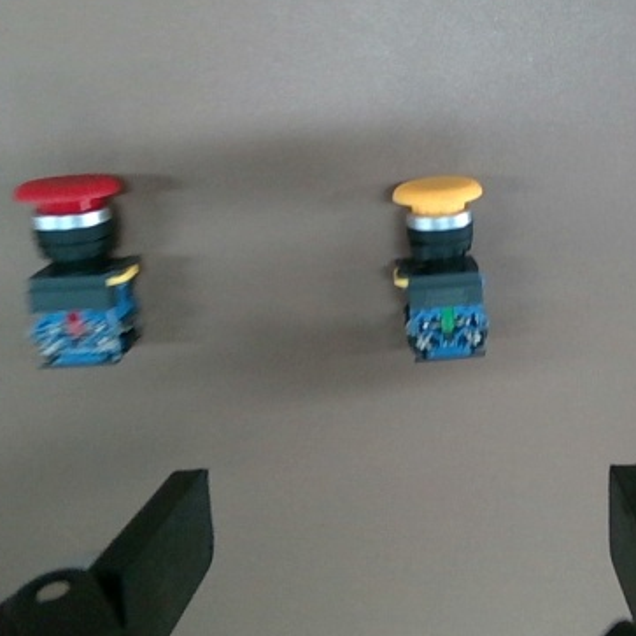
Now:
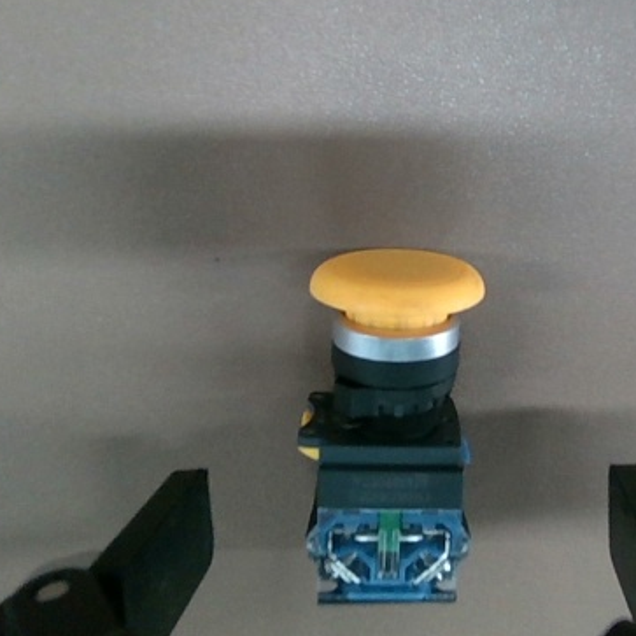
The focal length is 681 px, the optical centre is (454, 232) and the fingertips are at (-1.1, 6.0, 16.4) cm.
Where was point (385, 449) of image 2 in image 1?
[440, 276]
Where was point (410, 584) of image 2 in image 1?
[461, 349]
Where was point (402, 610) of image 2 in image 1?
[458, 365]
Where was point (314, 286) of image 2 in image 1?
[394, 197]
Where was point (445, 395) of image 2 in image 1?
[468, 246]
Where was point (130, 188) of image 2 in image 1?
[277, 159]
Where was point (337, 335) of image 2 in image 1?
[408, 221]
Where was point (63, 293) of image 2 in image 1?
[252, 221]
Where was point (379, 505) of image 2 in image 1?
[440, 305]
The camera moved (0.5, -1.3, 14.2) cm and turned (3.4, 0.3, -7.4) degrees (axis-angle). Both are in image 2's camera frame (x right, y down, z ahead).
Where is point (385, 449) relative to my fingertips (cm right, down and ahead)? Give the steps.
Match in image 1: (440, 276)
Lens distortion: small
Without the rotation = (440, 276) rotated by (-3.4, -0.3, 7.4) degrees = (428, 314)
Shift in y = 314 − 449 = -135 px
Pixels from centre = 314 − 232 = 82 px
Depth = (focal length × move down − pixels from centre × move ahead) ÷ shift = (681 × (-1.3) − 82 × 14.2) ÷ (-135) = (-885.3 − 1164.4) ÷ (-135) = -2049.7 ÷ (-135) = 15.2 cm
Right of the camera = (x − centre x) × depth ÷ focal length = (385 − 454) × 15.2 ÷ 681 = -1.5 cm
Down from the camera = (y − centre y) × depth ÷ focal length = (449 − 232) × 15.2 ÷ 681 = 4.8 cm
Offset = (right, down, depth) − fingertips = (-1.5, 4.8, 15.2) − (-1.1, 6.0, 16.4) = (-0.4, -1.2, -1.2) cm
Between the fingers? maybe
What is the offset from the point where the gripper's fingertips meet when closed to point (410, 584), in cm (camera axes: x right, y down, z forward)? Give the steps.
Match in image 1: (461, 349)
Lens distortion: small
Without the rotation = (461, 349) rotated by (-3.4, -0.3, 7.4) degrees = (440, 391)
Shift in y = 391 − 584 = -193 px
Pixels from centre = 391 − 232 = 159 px
Depth = (focal length × move down − pixels from centre × move ahead) ÷ shift = (681 × (-1.3) − 159 × 14.2) ÷ (-193) = (-885.3 − 2257.8) ÷ (-193) = -3143.1 ÷ (-193) = 16.3 cm
Right of the camera = (x − centre x) × depth ÷ focal length = (410 − 454) × 16.3 ÷ 681 = -1.1 cm
Down from the camera = (y − centre y) × depth ÷ focal length = (584 − 232) × 16.3 ÷ 681 = 8.4 cm
Offset = (right, down, depth) − fingertips = (-1.1, 8.4, 16.3) − (-1.1, 6.0, 16.4) = (0.0, 2.4, -0.1) cm
Between the fingers? no
